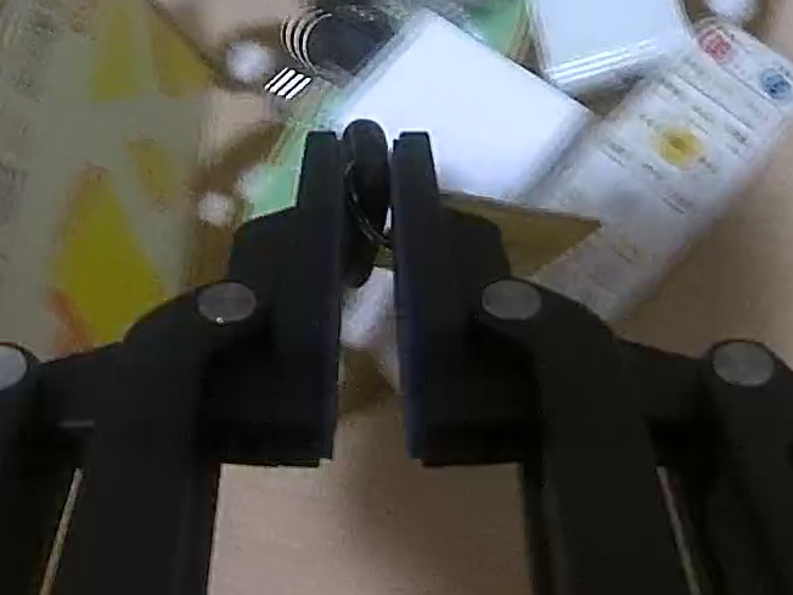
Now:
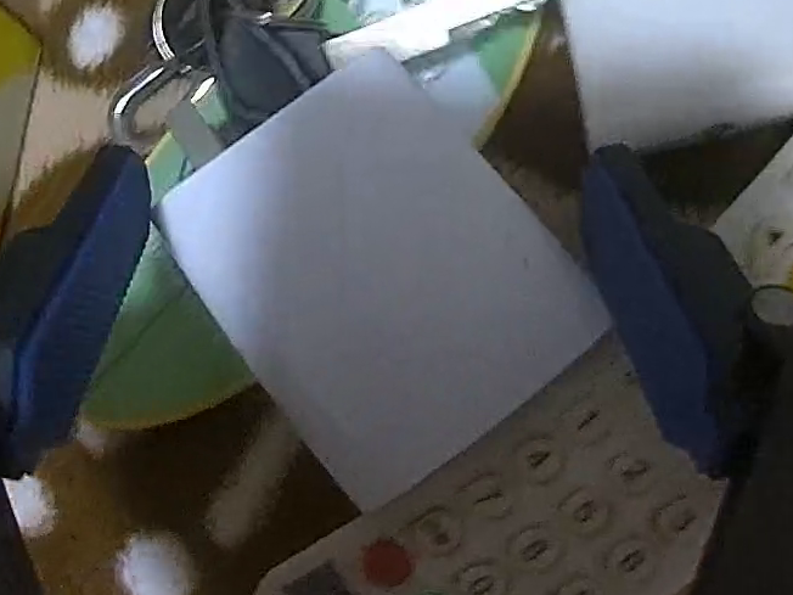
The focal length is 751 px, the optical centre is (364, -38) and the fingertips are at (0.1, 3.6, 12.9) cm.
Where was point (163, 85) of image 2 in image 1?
[299, 81]
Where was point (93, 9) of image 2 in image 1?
[244, 42]
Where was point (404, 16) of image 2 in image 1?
[442, 27]
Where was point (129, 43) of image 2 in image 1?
[272, 60]
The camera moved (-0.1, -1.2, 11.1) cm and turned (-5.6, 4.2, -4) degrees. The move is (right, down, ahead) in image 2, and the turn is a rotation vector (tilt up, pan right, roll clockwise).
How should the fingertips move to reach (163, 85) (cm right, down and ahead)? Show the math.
In image 1: (299, 81)
Lens distortion: small
Without the rotation = (299, 81) rotated by (5.6, -4.2, 4) degrees = (238, 1)
Disparity in y = 1 - 85 = -84 px
Pixels from centre = 1 - (-38) = 39 px
Depth = (focal length * move down - pixels from centre * move ahead) / disparity = (751 * (-1.2) - 39 * 11.1) / (-84) = (-901.2 - 432.9) / (-84) = -1334.1 / (-84) = 15.9 cm
Right of the camera ~ -4.4 cm
Down from the camera ~ 2.7 cm
Offset = (right, down, depth) - fingertips = (-4.4, 2.7, 15.9) - (0.1, 3.6, 12.9) = (-4.5, -0.9, 3.0) cm
Would closing now pinch that exact spot? no
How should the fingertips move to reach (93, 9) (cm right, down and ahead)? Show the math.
In image 1: (244, 42)
Lens distortion: too large to triangulate
Depth by eye ~ 18.8 cm
Right of the camera ~ -7.2 cm
Down from the camera ~ 1.2 cm
Offset = (right, down, depth) - fingertips = (-7.2, 1.2, 18.8) - (0.1, 3.6, 12.9) = (-7.3, -2.4, 5.9) cm
Would closing now pinch that exact spot? no
